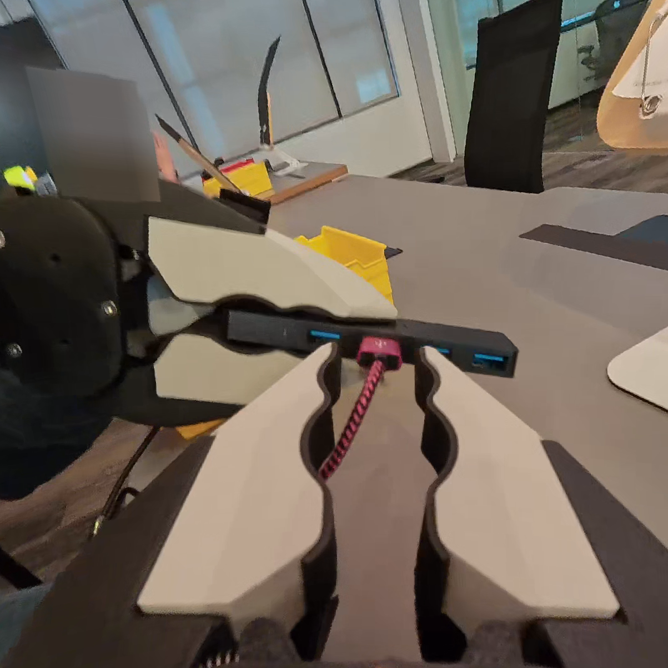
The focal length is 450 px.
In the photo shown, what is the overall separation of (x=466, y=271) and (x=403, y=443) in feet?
1.12

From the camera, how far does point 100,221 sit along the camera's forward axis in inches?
6.67

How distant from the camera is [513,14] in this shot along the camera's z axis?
4.043 feet

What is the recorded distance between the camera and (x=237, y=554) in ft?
0.22

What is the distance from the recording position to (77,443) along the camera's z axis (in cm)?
29.6

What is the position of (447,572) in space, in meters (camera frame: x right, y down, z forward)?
(0.018, 0.038, 0.064)

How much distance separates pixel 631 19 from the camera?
465.3 centimetres

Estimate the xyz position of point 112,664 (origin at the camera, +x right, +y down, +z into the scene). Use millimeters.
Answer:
(-28, 42, 54)

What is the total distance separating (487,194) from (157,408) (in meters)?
0.90

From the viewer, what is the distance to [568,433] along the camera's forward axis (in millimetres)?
294

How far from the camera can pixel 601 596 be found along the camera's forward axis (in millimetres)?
56

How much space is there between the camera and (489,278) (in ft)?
1.87

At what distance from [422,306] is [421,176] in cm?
491.7

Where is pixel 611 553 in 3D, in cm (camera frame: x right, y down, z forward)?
(4.4, 3.5, 6.2)

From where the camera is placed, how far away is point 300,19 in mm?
4863
